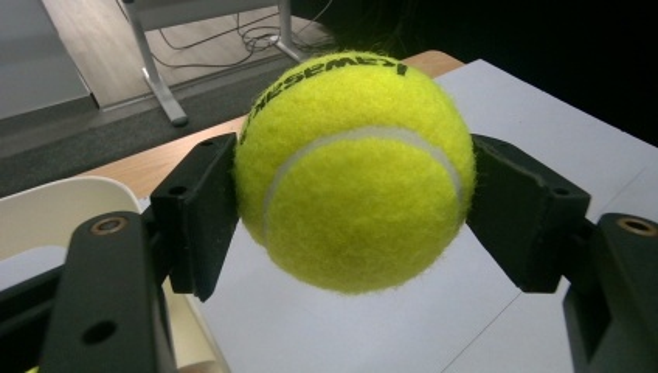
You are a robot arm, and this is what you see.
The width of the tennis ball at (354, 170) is 5.5 cm.
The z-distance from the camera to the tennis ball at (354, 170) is 6.2 cm.
